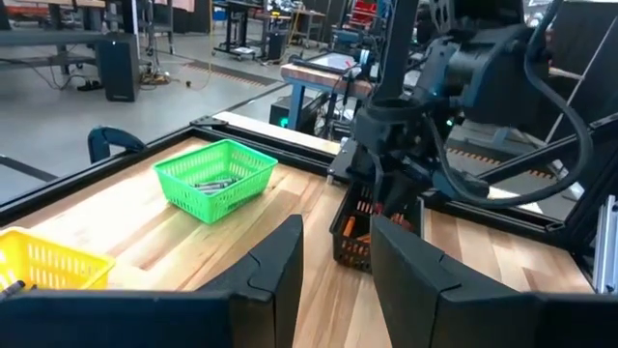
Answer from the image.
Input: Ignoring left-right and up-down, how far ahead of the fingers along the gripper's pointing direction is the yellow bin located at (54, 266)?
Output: about 0.143 metres
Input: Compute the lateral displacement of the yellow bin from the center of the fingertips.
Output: left: 0.248 metres
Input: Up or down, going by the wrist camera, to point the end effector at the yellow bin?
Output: down
